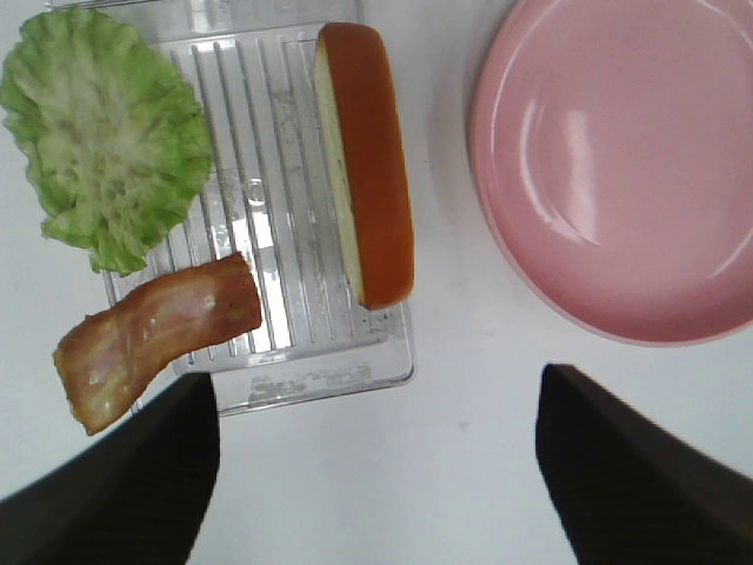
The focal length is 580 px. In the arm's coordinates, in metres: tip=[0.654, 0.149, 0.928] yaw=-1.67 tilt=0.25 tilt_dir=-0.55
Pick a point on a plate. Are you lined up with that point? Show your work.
Plate: at (613, 114)
Going straight down, the gripper lands at: (326, 263)
Gap right in the picture ≈ 0.155 m
Gap up in the picture ≈ 0.083 m
Picture right, in the arm's axes = (cos(yaw), sin(yaw)) = (cos(-1.67), sin(-1.67)) = (-0.099, -0.995)
Picture up, in the arm's axes = (-sin(yaw), cos(yaw)) = (0.995, -0.099)
Move = gap right × picture right + gap up × picture up = 0.155 × (-0.099, -0.995) + 0.083 × (0.995, -0.099) = (0.067, -0.162) m
Goal = tip + move = (0.654, 0.149) + (0.067, -0.162) = (0.721, -0.013) m
Length of the move = √(0.067² + (-0.162)²) = 0.175 m
Lined up (within 0.02 m)? 0.175 ≥ 0.02, so no
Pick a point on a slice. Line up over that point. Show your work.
Slice: at (186, 311)
Going straight down, the gripper lands at: (326, 263)
Gap right in the picture ≈ -0.073 m
Gap up in the picture ≈ -0.025 m
Picture right, in the arm's axes = (cos(yaw), sin(yaw)) = (cos(-1.67), sin(-1.67)) = (-0.099, -0.995)
Picture up, in the arm's axes = (-sin(yaw), cos(yaw)) = (0.995, -0.099)
Move = gap right × picture right + gap up × picture up = -0.073 × (-0.099, -0.995) + (-0.025) × (0.995, -0.099) = (-0.018, 0.075) m
Goal = tip + move = (0.654, 0.149) + (-0.018, 0.075) = (0.636, 0.224) m
Length of the move = √((-0.018)² + 0.075²) = 0.077 m
Lined up to begin with (within 0.02 m)? 0.077 ≥ 0.02, so no
